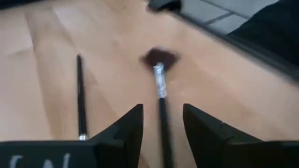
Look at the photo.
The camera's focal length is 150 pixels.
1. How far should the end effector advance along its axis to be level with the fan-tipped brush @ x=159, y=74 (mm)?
48
